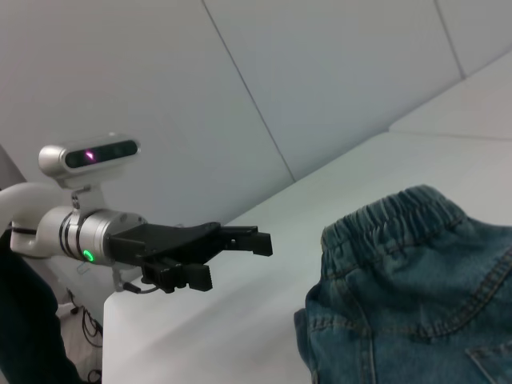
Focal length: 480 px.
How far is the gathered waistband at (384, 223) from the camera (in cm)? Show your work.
True span ≈ 4.1 cm
Edge pixels: (376, 201), (395, 251)
Apparent span = √((395 − 376)² + (251 − 201)²) = 53 px
Depth = focal length × true span ÷ apparent span = 480 × 4.1 ÷ 53 = 37.1 cm
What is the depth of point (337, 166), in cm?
86.4
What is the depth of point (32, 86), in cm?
76.3
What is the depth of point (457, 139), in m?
0.709
